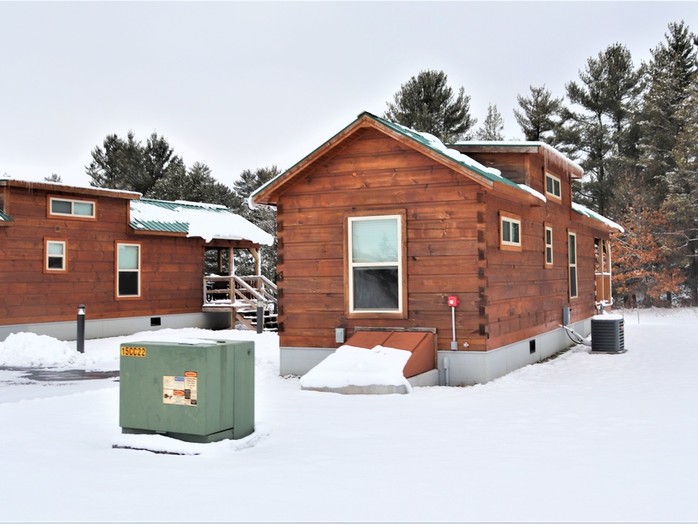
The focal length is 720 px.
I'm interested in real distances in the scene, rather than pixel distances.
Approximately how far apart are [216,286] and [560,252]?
18176mm

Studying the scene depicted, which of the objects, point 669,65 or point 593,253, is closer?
point 593,253

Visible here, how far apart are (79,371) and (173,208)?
11.2m

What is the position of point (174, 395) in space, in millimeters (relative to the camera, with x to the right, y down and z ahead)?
(-1786, 1366, 7419)

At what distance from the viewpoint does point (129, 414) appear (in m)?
7.62

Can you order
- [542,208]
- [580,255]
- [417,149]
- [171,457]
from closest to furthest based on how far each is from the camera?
1. [171,457]
2. [417,149]
3. [542,208]
4. [580,255]

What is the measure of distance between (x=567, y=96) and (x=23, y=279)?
1313 inches

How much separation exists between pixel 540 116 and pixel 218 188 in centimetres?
2192

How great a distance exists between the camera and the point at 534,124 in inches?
1684

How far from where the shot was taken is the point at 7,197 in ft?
61.1

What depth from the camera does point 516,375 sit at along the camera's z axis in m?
13.0

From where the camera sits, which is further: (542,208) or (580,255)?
(580,255)

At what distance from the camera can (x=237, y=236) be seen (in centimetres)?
2453

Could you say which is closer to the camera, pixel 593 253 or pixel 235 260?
pixel 593 253

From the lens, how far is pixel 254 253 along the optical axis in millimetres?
26658

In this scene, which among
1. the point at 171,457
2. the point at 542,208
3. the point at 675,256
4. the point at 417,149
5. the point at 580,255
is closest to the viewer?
the point at 171,457

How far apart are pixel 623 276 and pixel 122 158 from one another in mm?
34398

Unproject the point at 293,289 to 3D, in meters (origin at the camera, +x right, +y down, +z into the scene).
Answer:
(-1.00, 0.51, 13.19)

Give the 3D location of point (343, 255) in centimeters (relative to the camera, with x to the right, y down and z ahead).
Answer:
(-10, -11, 1276)

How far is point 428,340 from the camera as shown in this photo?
12.0 meters

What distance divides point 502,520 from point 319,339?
7998mm

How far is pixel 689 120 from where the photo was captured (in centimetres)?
3500

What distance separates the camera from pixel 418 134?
13.3 metres
